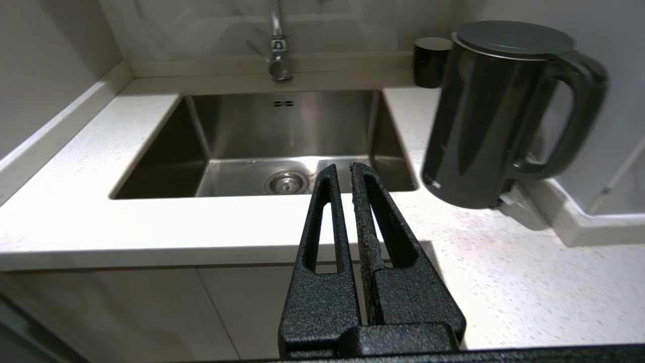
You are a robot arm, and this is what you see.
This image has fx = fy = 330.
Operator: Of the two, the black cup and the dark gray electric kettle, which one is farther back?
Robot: the black cup
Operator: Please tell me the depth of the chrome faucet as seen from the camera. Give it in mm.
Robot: approximately 784 millimeters
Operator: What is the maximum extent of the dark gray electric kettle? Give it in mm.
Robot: approximately 239 millimeters
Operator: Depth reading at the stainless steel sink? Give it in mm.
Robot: approximately 905 millimeters
